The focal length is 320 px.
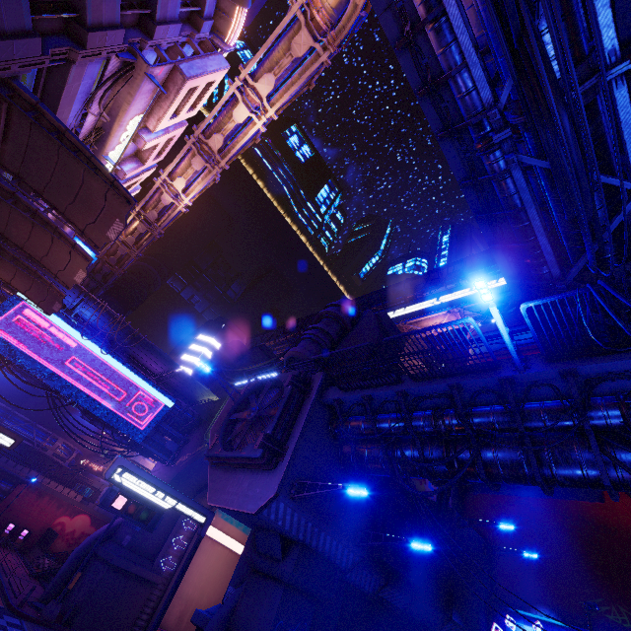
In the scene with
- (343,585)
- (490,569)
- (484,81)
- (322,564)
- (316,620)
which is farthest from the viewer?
(490,569)

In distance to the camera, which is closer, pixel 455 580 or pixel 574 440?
pixel 574 440

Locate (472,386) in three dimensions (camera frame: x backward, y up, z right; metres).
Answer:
(-10.20, -2.31, 5.08)

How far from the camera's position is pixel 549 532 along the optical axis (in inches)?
853

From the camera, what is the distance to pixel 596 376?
841cm

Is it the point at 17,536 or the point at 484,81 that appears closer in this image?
the point at 484,81

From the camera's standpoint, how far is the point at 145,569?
77.3 feet

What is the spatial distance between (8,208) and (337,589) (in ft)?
72.4

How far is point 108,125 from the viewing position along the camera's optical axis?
13398mm

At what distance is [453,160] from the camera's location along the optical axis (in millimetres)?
11656

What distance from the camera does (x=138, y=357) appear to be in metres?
26.6

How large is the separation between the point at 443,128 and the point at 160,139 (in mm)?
13457

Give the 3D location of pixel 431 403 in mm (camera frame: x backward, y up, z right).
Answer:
(-11664, -3262, 4283)

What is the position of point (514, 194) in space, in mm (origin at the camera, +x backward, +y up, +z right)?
(-10961, 4196, 6902)

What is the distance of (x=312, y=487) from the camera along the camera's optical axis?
12406 mm

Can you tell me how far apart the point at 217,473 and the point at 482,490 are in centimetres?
2314

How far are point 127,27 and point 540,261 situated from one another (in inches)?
675

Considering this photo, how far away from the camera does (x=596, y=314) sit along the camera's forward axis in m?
9.06

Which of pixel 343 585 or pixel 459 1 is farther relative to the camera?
pixel 343 585

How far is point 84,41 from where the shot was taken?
939 cm

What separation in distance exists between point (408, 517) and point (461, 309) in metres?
29.4

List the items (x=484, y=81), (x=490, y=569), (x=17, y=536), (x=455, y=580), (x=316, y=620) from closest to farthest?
1. (x=484, y=81)
2. (x=316, y=620)
3. (x=455, y=580)
4. (x=490, y=569)
5. (x=17, y=536)

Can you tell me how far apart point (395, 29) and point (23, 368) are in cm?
2941
